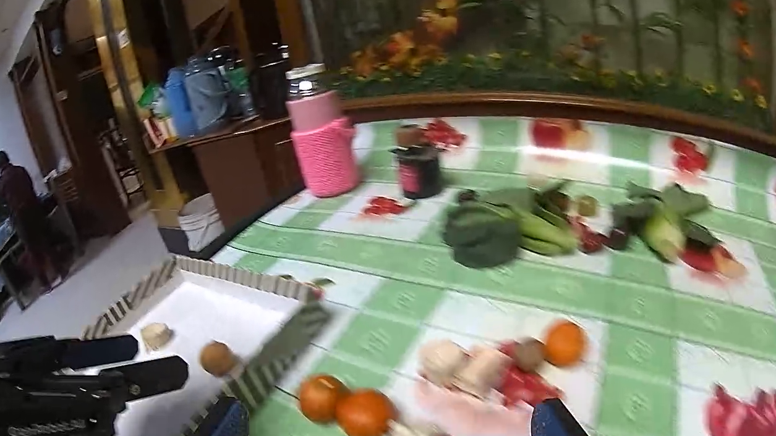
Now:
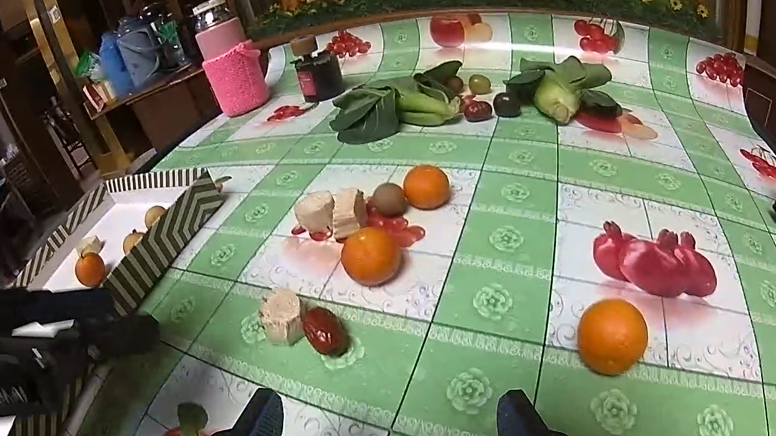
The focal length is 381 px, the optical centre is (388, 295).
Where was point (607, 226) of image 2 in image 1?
[714, 388]
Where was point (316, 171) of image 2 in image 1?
[435, 297]
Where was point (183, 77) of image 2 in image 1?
[249, 128]
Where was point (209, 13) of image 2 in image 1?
[305, 81]
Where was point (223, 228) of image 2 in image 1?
[335, 352]
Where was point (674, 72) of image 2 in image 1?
[756, 193]
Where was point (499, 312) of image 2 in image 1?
out of view
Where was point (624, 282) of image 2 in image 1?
out of view
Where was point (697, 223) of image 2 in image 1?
out of view
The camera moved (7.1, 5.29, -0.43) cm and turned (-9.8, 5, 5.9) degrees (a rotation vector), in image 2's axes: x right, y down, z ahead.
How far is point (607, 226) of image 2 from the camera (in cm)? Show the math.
Match in image 1: (714, 388)
Lens distortion: too large to triangulate
Estimated depth ≈ 21.4 cm
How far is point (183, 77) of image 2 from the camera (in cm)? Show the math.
Match in image 1: (249, 128)
Lens distortion: too large to triangulate
Estimated depth ≈ 116.4 cm
